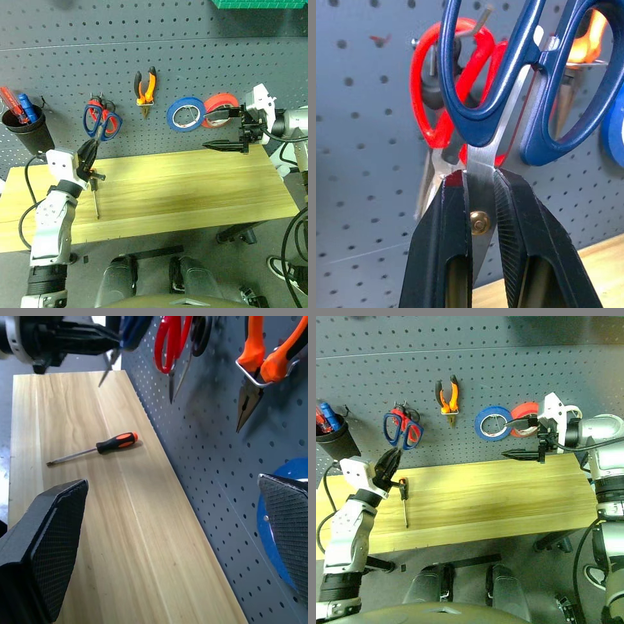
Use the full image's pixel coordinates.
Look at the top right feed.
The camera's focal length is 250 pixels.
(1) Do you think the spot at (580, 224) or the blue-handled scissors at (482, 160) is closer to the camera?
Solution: the blue-handled scissors at (482, 160)
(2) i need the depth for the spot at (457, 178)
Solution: approximately 0.091 m
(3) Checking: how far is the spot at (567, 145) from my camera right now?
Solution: approximately 0.105 m
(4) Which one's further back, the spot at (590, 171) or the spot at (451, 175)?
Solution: the spot at (590, 171)
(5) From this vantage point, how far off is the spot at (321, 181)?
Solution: approximately 0.204 m
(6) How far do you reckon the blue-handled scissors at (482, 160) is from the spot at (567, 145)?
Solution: approximately 0.037 m
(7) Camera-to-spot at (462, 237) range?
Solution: approximately 0.064 m
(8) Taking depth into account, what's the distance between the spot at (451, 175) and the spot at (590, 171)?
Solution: approximately 0.281 m
